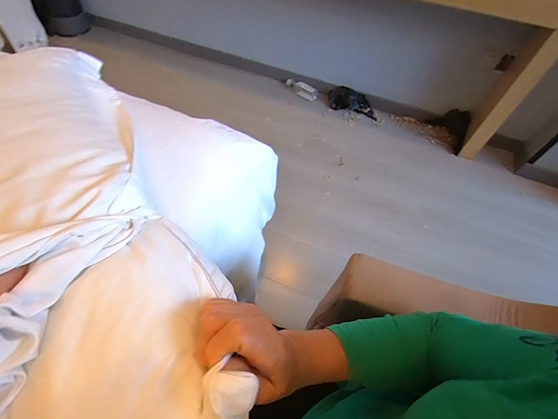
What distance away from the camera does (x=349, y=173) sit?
1346mm

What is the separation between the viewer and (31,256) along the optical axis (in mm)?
244

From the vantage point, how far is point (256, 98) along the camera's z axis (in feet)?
4.950

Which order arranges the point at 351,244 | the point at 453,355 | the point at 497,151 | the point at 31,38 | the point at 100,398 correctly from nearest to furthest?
the point at 100,398, the point at 453,355, the point at 351,244, the point at 497,151, the point at 31,38

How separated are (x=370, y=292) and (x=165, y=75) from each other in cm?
153.4

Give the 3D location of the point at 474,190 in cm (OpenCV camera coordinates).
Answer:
(88.0, -8.4, 130.3)

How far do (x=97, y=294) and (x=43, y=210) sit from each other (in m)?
0.106

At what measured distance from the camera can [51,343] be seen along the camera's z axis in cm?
23.5

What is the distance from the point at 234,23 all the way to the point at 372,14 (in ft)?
2.559

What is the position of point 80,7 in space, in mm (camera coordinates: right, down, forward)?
(-1232, -1252, 1799)

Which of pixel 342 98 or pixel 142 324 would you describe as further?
pixel 342 98

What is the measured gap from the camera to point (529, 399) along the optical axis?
0.687 ft

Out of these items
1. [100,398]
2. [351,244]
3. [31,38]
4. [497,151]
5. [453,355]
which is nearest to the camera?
[100,398]

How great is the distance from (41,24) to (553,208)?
2.782 metres

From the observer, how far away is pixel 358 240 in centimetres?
119.3

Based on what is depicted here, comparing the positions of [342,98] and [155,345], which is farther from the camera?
[342,98]

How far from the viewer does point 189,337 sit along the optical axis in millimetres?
246

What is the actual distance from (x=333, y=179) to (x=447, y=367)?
1.086m

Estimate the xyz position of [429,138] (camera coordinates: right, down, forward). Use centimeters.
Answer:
(79.1, -37.0, 152.0)

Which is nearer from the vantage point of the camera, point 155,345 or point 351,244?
point 155,345

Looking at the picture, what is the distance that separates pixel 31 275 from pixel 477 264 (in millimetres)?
1389

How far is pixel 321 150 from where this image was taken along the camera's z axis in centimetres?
143.9

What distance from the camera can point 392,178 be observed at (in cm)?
138.5
